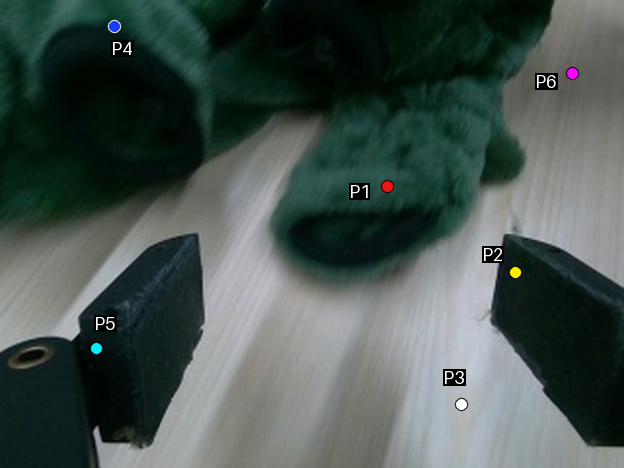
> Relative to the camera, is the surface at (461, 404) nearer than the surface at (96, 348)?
No
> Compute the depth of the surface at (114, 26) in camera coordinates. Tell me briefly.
Looks like 11.2 cm.
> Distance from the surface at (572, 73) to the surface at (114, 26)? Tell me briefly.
~21.4 cm
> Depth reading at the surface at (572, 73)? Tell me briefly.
It's about 21.5 cm away.
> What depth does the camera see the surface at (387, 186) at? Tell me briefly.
The surface at (387, 186) sits about 13.2 cm away.
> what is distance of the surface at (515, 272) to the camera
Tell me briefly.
The depth is 9.0 cm.
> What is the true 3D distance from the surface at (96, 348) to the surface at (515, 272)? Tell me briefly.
Roughly 8.1 cm.
